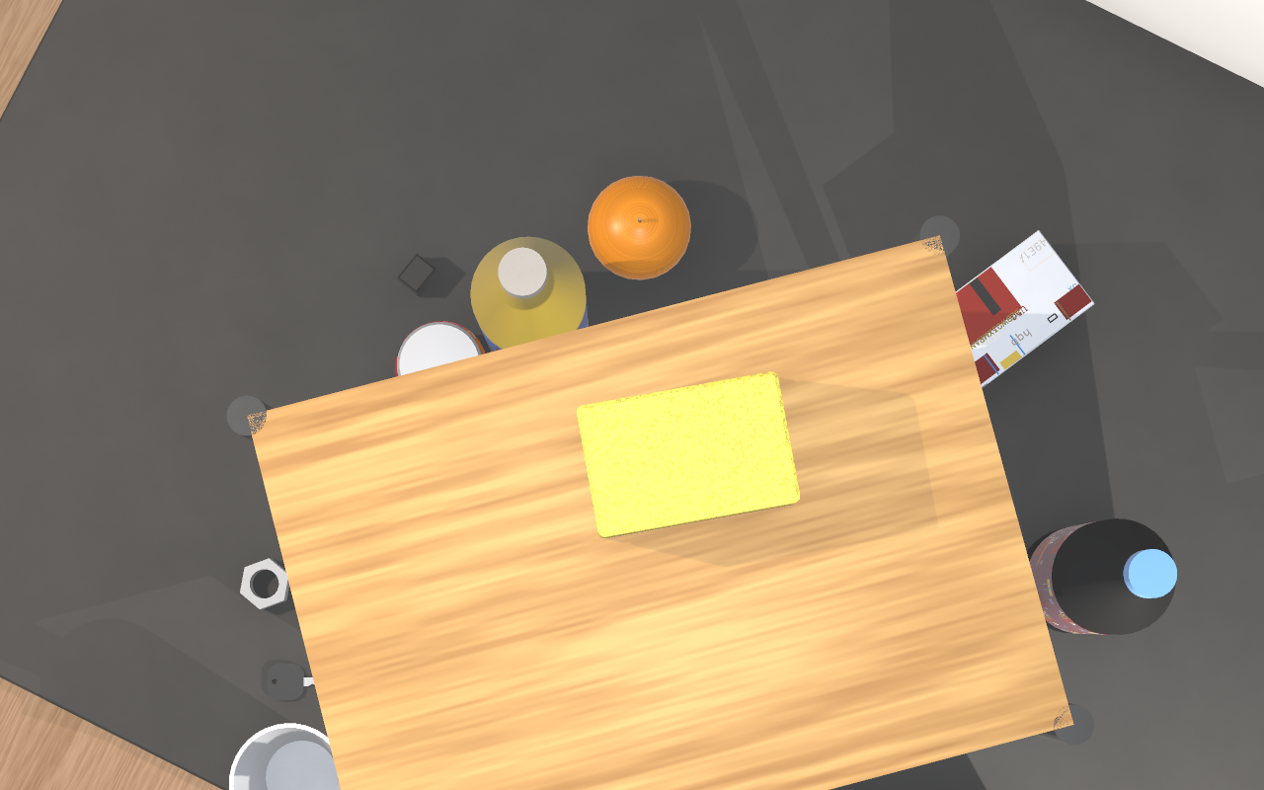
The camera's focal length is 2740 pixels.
**Tell me the distance from the viewpoint to the nut at (x=249, y=580). Reply in plain English.**
The distance from the camera to the nut at (x=249, y=580) is 1.96 meters.

**The bottle at (x=527, y=292) and pixel (x=901, y=702): which is further from the camera? Reply in plain English.**
From the camera's viewpoint, the farther of the bottle at (x=527, y=292) and pixel (x=901, y=702) is the bottle at (x=527, y=292).

**how far away is the sponge at (x=688, y=454) from the camera in this shot
Reply in plain English.**
The sponge at (x=688, y=454) lies at roughly 1.43 meters from the camera.

**Identify whichever of pixel (x=336, y=622) and pixel (x=1045, y=589) lies farther from the camera. Reply in plain English.**
Checking pixel (x=336, y=622) against pixel (x=1045, y=589), the farther from the camera turns out to be pixel (x=1045, y=589).

**Depth of the block at (x=418, y=275) from the viewer? Reply in plain English.**
The z-distance from the camera to the block at (x=418, y=275) is 1.96 meters.

**Check whether the distance from the camera to pixel (x=671, y=70) is below 0.9 meters. (yes/no)**
No

**what depth is pixel (x=677, y=402) at
Reply in plain English.**
In this image, the depth of pixel (x=677, y=402) is roughly 1.43 meters.

**Which has the lower depth value, pixel (x=624, y=304) or pixel (x=813, y=694)? Reply in plain English.**
Comparing pixel (x=624, y=304) with pixel (x=813, y=694), the nearer to the camera is pixel (x=813, y=694).

